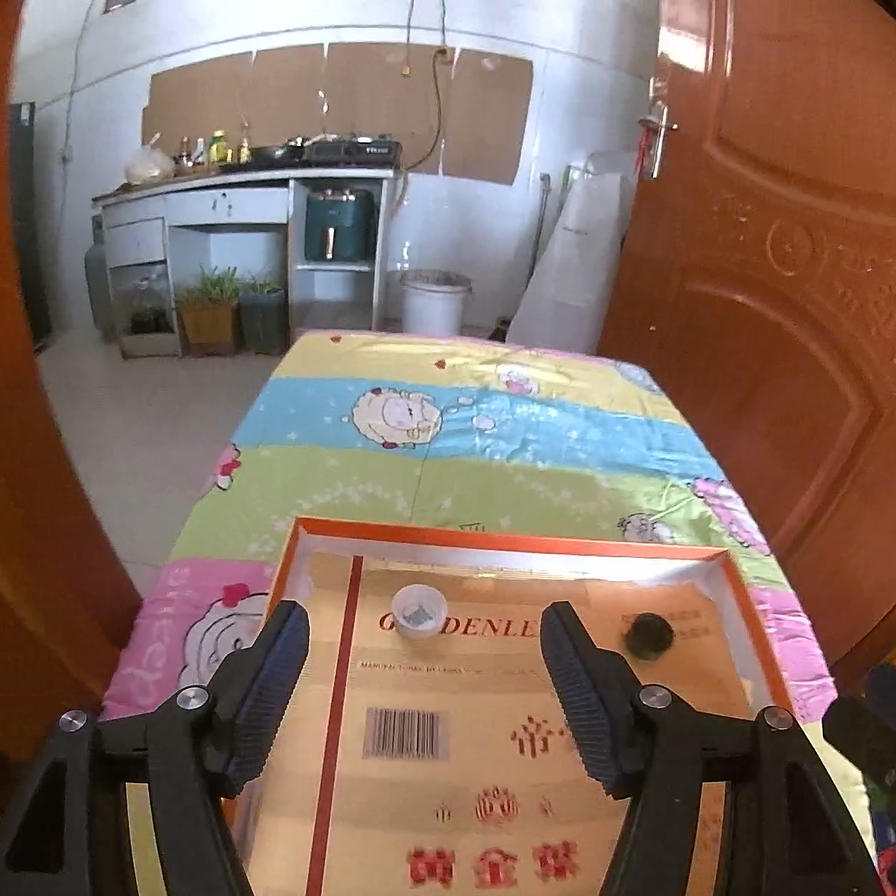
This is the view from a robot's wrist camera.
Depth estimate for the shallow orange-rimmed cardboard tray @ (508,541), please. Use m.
0.265

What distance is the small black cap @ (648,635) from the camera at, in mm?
236

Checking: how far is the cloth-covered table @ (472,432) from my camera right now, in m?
0.401

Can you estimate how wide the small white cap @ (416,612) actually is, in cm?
3.1

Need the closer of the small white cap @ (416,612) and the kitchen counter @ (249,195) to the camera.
small white cap

